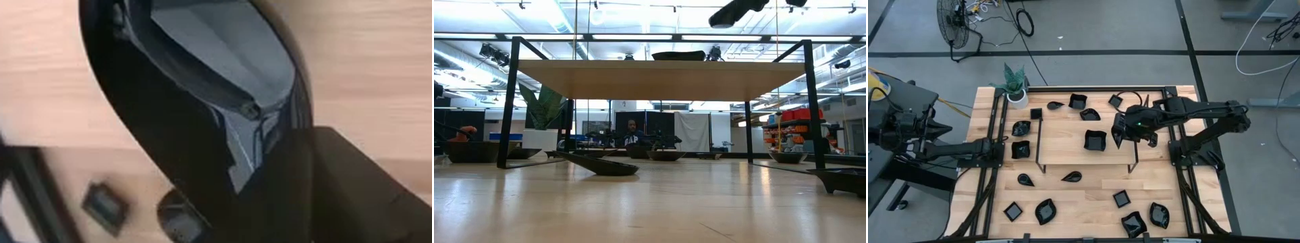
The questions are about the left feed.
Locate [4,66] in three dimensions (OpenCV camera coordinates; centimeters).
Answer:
(-14.3, -3.8, 35.6)

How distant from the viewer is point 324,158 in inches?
3.48

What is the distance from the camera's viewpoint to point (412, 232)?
0.063 meters

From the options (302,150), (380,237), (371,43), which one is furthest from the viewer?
(371,43)

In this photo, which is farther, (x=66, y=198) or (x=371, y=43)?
(x=66, y=198)

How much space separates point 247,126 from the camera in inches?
4.80

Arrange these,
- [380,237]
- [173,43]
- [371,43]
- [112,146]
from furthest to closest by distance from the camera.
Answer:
[112,146] > [371,43] > [173,43] > [380,237]

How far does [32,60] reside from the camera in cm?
33.4

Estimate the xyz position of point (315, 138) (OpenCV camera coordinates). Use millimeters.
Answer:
(19, 3, 97)

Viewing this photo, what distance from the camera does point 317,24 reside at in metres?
0.210

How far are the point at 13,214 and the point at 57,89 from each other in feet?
1.750

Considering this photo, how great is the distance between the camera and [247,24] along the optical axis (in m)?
0.113

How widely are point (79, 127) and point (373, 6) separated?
0.704 feet

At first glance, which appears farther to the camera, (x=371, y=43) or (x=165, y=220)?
(x=165, y=220)

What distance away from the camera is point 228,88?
12.1 cm

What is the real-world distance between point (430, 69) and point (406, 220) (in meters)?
0.144

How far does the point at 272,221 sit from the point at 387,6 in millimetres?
148

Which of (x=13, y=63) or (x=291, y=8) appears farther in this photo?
(x=13, y=63)

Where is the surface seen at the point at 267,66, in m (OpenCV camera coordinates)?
(0.012, -0.013, 0.115)

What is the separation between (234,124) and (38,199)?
0.654 metres

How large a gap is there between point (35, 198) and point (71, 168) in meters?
0.096

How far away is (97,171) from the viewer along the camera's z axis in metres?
0.637

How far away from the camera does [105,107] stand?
12.38 inches
